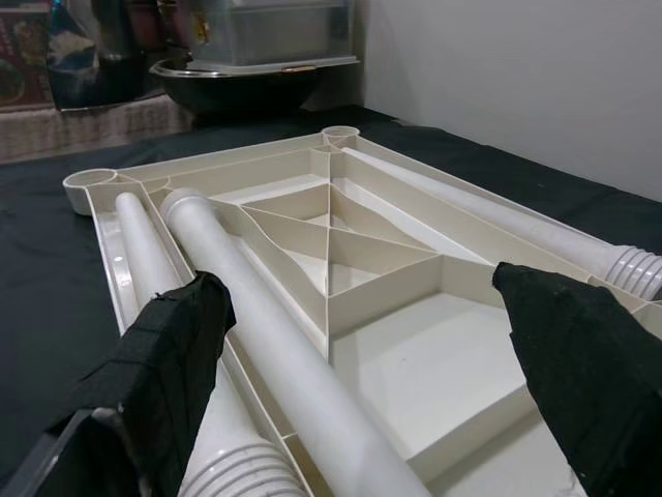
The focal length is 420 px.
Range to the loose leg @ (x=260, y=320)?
23.7 centimetres
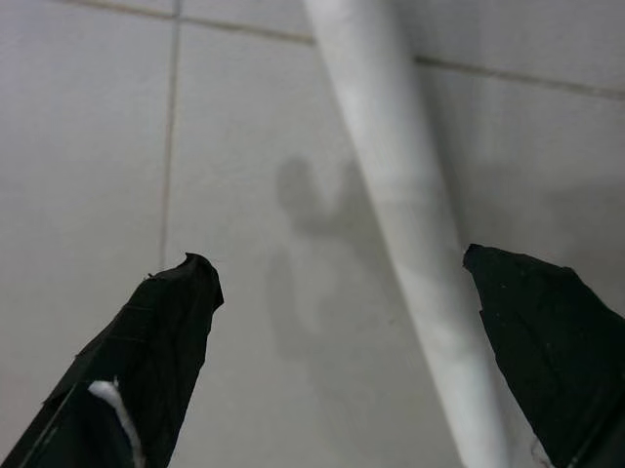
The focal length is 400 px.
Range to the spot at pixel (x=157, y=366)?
6.9 centimetres
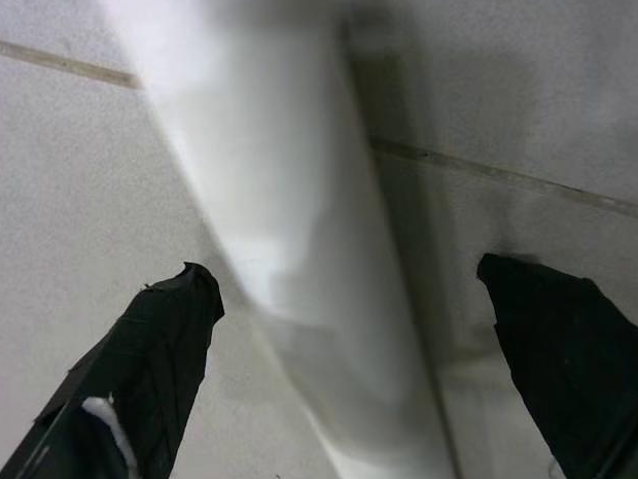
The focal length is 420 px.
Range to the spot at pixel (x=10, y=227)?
11.6 centimetres
